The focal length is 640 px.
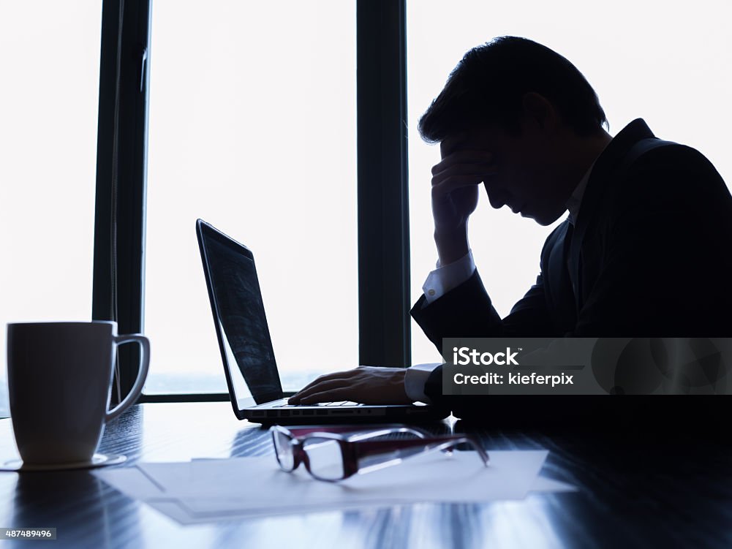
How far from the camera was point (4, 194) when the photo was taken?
2059 mm

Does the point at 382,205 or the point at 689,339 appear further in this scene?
the point at 382,205

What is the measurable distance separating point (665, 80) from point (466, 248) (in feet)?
3.39

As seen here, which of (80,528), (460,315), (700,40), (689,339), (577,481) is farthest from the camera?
(700,40)

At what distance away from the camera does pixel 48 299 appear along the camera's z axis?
2.06 meters

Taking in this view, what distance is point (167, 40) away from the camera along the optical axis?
7.43 ft

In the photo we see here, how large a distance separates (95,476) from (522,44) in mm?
1280

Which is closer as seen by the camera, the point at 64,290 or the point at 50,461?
the point at 50,461

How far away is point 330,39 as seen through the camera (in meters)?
2.22

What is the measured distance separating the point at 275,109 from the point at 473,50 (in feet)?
3.07

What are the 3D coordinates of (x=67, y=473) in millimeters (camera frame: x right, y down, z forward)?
(-242, 162, 522)

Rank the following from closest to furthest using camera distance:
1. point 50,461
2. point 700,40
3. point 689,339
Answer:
point 50,461
point 689,339
point 700,40

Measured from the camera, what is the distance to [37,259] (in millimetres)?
2074

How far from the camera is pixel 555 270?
4.86ft

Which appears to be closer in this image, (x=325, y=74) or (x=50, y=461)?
(x=50, y=461)

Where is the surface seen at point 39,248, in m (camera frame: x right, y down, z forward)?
(-1.06, -0.08, 2.08)

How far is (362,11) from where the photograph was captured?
217cm

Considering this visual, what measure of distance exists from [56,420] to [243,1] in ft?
6.73

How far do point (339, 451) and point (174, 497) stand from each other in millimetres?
104

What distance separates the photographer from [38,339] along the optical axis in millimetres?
539

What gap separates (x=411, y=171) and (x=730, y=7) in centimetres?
115

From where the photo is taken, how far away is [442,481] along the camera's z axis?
42cm

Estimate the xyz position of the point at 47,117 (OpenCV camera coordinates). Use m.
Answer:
(-1.07, -0.53, 2.15)
